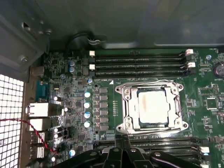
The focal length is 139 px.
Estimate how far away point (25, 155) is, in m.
0.162
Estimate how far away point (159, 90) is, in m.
0.201
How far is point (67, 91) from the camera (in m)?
0.203
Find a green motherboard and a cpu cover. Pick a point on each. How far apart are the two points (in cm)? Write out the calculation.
Green motherboard: pixel (105, 80), depth ≈ 20.7 cm
Cpu cover: pixel (176, 105), depth ≈ 19.7 cm
Difference across the image ≈ 10.9 cm
Depth difference = 20.7 - 19.7 = 1.0 cm
Total distance = sqrt(difference across the image^2 + depth difference^2) = sqrt(10.9^2 + 1.0^2) = 10.9 cm
